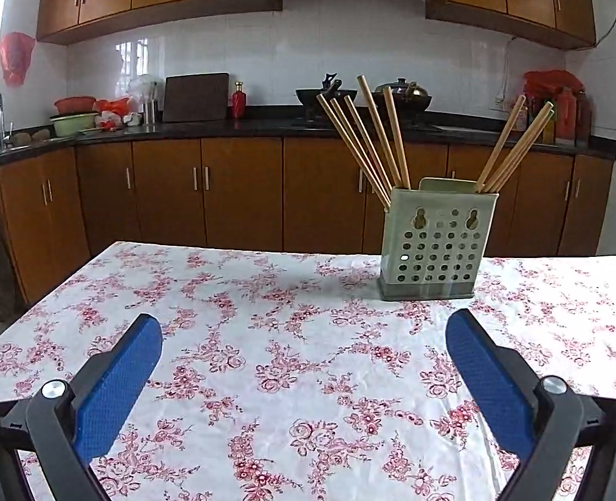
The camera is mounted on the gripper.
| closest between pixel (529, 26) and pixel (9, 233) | Pixel (9, 233) |
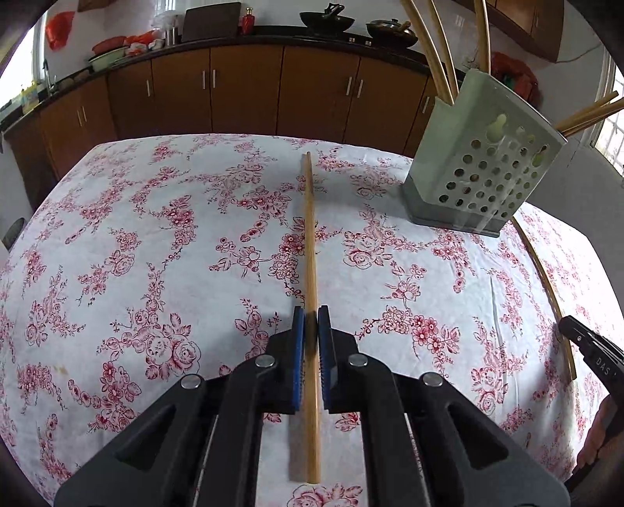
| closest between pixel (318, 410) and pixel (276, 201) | Pixel (318, 410) |
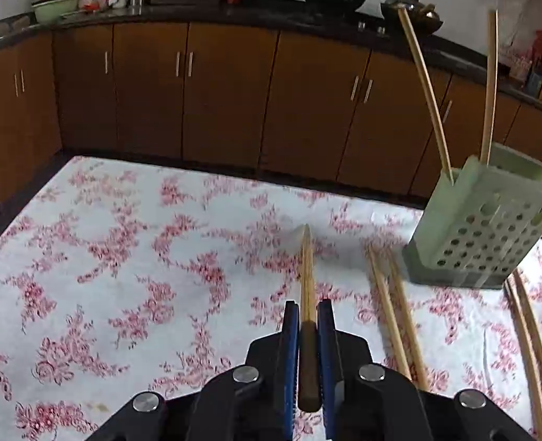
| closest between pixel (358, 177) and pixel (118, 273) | Pixel (118, 273) |
